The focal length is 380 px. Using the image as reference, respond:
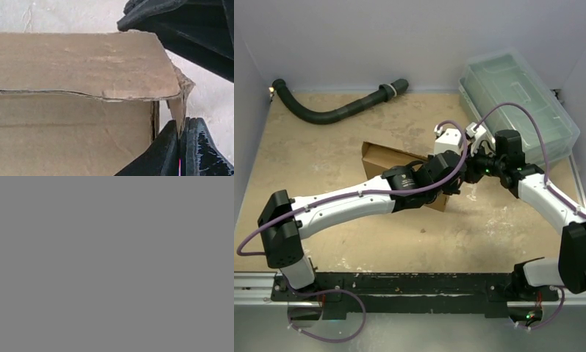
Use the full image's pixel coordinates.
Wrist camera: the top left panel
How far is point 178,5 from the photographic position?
0.507ft

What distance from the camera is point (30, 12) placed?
1.131 ft

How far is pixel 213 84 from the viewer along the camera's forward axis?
1.146ft

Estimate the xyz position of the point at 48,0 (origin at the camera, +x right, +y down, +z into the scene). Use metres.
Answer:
(-0.057, -0.076, 0.346)

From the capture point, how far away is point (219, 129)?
34.8cm

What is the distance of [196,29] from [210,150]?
8.1cm

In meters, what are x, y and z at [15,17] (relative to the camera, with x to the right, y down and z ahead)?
(-0.083, -0.060, 0.344)

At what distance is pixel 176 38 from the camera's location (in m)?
0.20

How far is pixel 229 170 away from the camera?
9.4cm

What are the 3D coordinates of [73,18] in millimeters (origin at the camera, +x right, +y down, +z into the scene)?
(-37, -61, 346)

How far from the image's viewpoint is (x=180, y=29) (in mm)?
182

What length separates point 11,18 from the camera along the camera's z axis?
0.34 metres

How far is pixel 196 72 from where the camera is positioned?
0.35m
